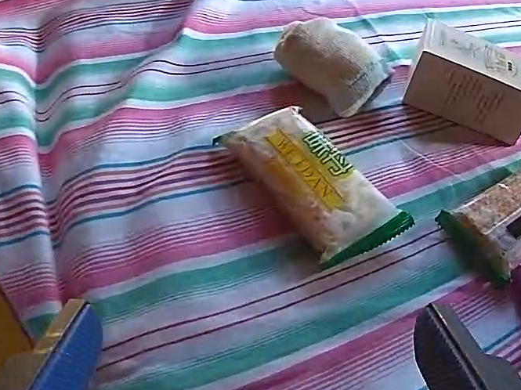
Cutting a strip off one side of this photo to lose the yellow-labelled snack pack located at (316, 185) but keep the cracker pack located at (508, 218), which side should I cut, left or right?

left

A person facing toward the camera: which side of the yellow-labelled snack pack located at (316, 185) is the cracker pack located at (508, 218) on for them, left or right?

left

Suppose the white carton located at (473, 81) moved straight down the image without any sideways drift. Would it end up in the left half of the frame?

no

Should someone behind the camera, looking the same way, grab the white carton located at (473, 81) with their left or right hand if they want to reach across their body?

left

